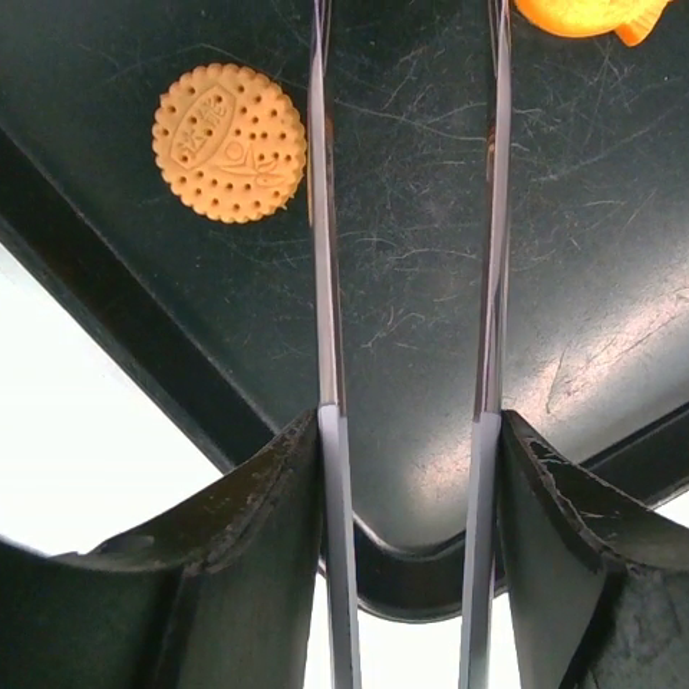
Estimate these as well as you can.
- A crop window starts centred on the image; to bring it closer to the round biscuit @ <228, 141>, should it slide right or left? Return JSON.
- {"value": "left"}
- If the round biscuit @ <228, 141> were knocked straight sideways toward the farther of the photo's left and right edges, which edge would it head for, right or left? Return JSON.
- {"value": "right"}
